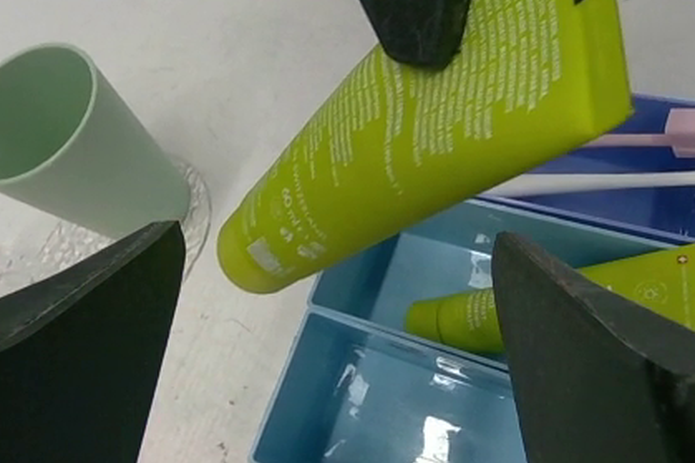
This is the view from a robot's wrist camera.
Query: you're the gripper. is the green cup at 47,136 less than 0.1 metres from your fingertips?
A) Yes
B) No
Result: B
Query: Is the tube at 443,95 left or right of the robot hand?
A) left
B) right
Result: B
Query: In which direction and by how much should the end effector translate sideways to align with the dark blue bin at 651,160?
A) right by 0.150 metres
B) left by 0.150 metres
Result: A
